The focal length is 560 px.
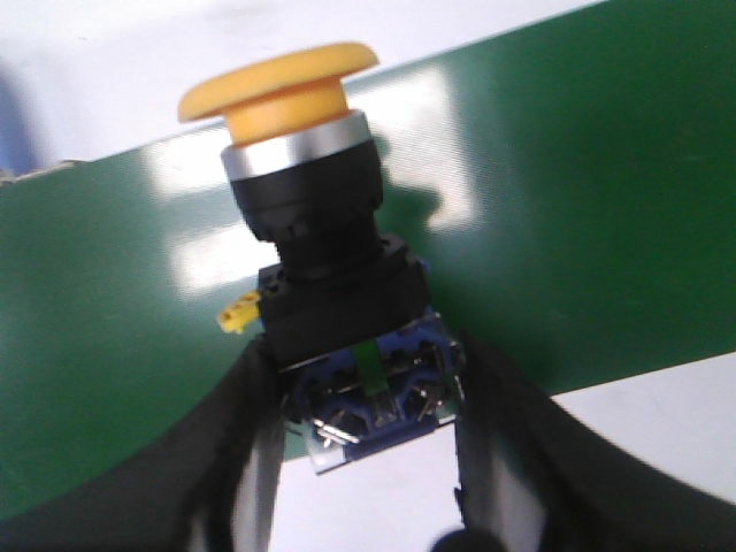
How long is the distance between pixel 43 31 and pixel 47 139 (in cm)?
5.7

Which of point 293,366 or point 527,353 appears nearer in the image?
point 293,366

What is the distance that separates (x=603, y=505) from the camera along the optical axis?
67 mm

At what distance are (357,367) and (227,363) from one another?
15.6cm

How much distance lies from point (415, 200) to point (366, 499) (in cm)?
16.3

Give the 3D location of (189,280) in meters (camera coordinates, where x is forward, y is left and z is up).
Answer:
(0.254, 0.081, -0.013)

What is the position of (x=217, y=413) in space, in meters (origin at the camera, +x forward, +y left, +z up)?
(0.092, 0.025, -0.026)

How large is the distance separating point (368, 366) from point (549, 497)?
0.149 ft

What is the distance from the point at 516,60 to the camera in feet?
0.789

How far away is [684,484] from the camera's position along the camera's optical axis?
70 millimetres

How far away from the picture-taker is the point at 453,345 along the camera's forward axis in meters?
0.118

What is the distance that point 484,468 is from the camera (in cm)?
10.8

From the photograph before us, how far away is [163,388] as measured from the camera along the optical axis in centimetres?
25.8

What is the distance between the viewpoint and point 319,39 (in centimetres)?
29.0

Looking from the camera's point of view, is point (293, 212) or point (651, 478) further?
point (293, 212)

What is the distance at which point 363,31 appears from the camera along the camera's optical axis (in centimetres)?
28.5

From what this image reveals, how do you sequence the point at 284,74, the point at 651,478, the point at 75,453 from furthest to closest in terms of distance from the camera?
the point at 75,453, the point at 284,74, the point at 651,478

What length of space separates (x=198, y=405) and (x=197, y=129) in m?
0.181

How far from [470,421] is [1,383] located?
241 mm

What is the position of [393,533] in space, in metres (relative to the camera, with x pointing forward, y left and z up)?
(0.298, -0.013, -0.148)

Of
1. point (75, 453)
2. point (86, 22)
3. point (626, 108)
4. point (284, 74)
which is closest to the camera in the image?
point (284, 74)

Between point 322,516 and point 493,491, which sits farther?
point 322,516

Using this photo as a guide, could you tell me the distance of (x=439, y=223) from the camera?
0.248 m
